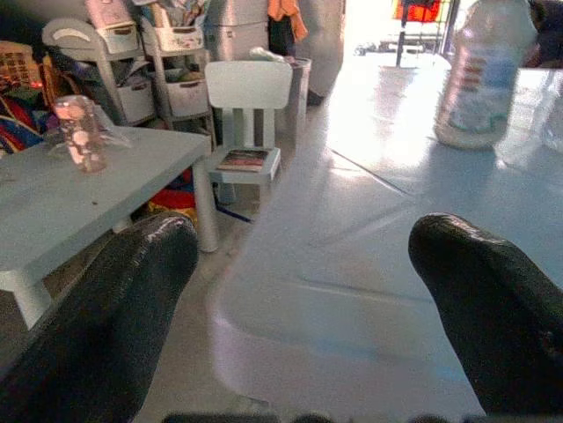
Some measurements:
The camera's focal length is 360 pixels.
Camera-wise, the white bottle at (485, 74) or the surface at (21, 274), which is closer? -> the white bottle at (485, 74)
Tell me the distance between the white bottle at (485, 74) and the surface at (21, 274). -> 0.698 m
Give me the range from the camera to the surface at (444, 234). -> 0.086 m
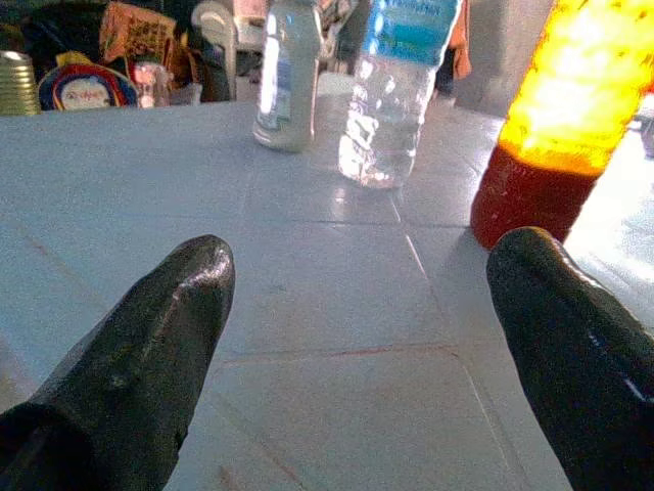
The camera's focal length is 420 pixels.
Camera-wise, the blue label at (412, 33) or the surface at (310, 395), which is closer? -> the surface at (310, 395)
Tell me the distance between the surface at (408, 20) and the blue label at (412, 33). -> 0.008 m
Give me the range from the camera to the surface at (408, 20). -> 0.265 m
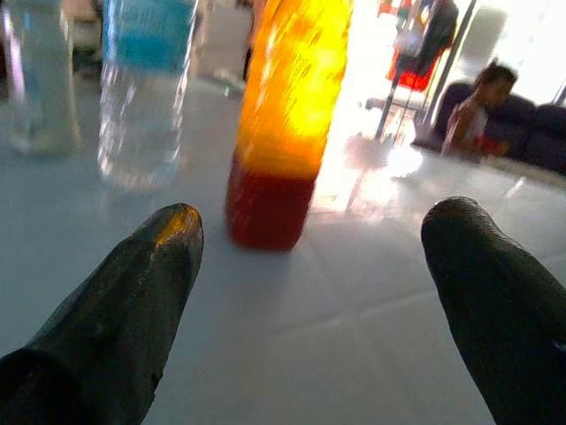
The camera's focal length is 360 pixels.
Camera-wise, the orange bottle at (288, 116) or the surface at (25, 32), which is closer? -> the orange bottle at (288, 116)
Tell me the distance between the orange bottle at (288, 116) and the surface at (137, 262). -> 0.156 m
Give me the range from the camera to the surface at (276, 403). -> 0.151 m
